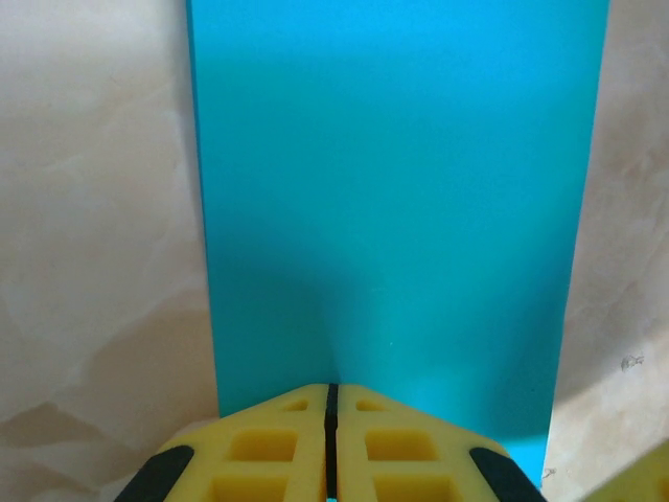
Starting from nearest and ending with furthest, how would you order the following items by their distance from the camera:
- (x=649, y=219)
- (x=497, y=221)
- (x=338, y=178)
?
(x=338, y=178), (x=497, y=221), (x=649, y=219)

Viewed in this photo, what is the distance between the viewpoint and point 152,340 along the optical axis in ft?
0.247

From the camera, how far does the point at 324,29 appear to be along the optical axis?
0.080 meters

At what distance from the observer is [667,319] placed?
15.6 centimetres

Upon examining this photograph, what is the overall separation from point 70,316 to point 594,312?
14.7cm

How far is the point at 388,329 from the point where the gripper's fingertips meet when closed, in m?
0.022

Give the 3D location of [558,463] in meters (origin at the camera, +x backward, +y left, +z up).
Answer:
(-0.138, -0.079, -0.071)

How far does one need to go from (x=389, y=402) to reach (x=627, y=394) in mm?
124

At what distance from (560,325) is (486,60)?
81 millimetres

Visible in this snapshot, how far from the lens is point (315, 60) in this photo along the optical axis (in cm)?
8.0

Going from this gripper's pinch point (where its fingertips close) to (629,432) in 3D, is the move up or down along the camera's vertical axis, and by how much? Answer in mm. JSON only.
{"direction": "down", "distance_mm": 34}

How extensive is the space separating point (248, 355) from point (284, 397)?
0.011 m

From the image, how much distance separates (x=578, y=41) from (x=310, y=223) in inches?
3.62

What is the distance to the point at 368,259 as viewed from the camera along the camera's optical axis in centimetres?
9.2

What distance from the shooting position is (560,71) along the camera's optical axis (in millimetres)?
109

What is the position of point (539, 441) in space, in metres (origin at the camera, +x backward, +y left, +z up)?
(-0.129, -0.067, -0.059)

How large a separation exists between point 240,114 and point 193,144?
1.0 cm

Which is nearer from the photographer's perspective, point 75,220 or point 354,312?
point 75,220

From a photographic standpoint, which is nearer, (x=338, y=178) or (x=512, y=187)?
(x=338, y=178)

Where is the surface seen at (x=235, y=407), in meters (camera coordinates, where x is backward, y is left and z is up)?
(-0.084, 0.019, -0.031)

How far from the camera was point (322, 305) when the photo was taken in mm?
89

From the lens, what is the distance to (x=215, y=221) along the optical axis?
7.7 centimetres

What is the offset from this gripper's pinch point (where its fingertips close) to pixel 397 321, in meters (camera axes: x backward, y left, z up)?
(-0.004, -0.016, 0.018)

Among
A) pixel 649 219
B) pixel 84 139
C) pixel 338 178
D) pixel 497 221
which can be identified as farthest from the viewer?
pixel 649 219

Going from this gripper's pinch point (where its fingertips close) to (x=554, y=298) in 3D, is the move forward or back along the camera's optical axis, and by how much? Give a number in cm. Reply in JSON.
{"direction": "forward", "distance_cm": 2.9}

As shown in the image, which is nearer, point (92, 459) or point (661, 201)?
point (92, 459)

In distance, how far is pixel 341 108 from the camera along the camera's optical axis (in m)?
0.084
